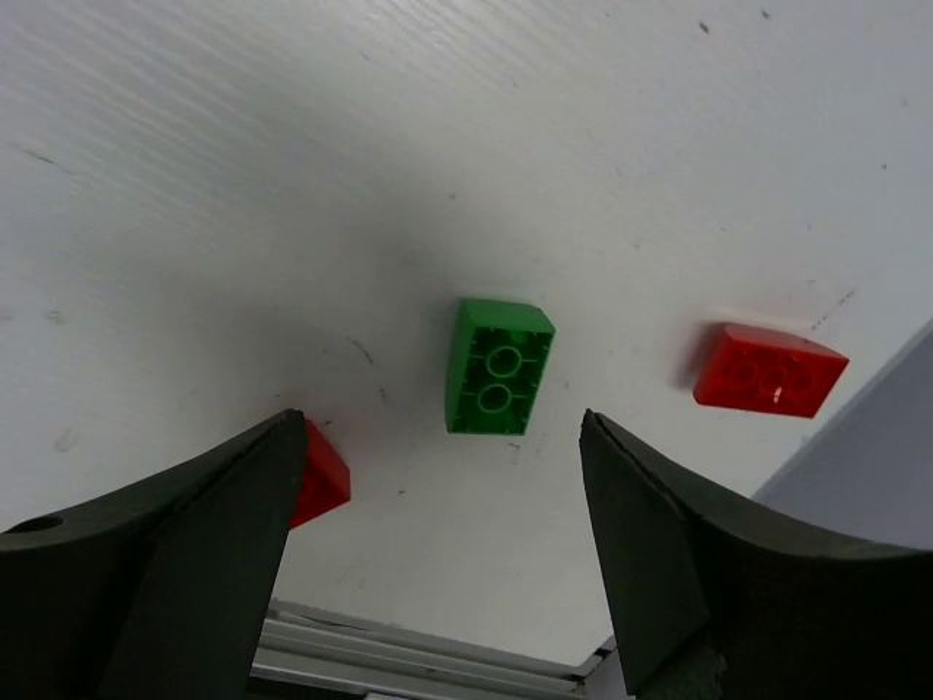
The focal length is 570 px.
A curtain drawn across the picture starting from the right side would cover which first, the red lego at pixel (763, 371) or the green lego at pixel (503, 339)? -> the red lego
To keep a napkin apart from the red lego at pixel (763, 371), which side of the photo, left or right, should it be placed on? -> left
